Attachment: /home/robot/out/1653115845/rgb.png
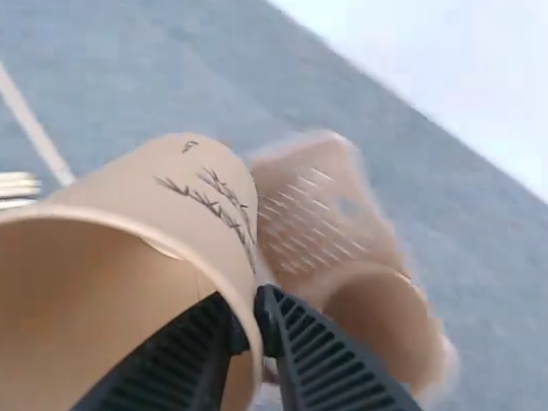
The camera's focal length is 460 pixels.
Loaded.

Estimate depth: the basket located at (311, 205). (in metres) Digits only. 0.288
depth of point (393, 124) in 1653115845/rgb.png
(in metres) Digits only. 0.467
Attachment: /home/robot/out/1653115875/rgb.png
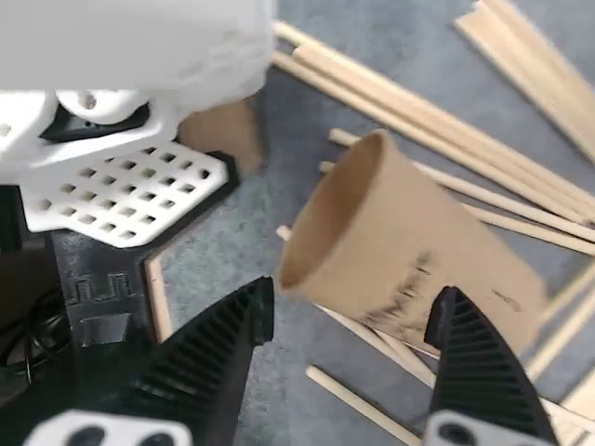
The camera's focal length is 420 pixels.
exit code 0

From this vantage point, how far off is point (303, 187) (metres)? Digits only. 0.201
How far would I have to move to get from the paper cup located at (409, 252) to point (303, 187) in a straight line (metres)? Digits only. 0.076
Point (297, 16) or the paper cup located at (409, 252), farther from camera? point (297, 16)
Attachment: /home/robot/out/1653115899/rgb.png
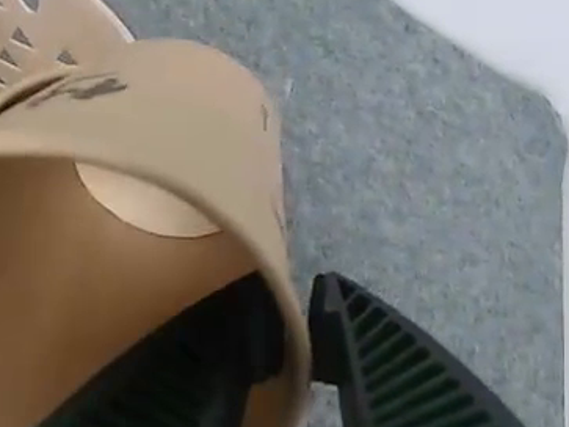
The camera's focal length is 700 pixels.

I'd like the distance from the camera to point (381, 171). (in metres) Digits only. 0.465
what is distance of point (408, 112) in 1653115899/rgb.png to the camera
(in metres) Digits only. 0.493
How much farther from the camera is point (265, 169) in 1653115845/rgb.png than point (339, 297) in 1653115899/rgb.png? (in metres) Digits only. 0.131
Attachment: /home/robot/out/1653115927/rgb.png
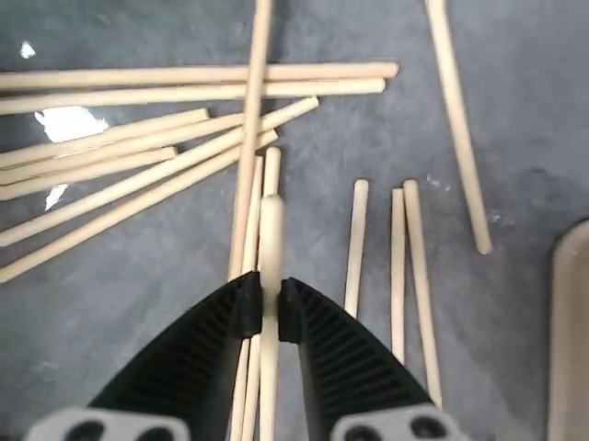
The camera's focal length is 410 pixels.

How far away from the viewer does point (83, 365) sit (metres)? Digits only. 0.193
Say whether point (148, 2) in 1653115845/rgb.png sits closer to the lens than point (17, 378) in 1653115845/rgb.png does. No
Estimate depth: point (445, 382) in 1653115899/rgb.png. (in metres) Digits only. 0.100
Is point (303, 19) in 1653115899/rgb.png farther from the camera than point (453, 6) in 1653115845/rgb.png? Yes
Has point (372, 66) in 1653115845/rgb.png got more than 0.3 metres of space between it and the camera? Yes
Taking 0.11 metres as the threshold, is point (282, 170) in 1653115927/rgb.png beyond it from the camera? Yes
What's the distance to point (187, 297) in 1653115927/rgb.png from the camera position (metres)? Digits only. 0.186
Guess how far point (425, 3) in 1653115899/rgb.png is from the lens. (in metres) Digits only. 0.512
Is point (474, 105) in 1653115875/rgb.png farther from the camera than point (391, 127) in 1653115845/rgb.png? No
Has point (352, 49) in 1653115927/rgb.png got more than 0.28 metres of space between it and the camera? No
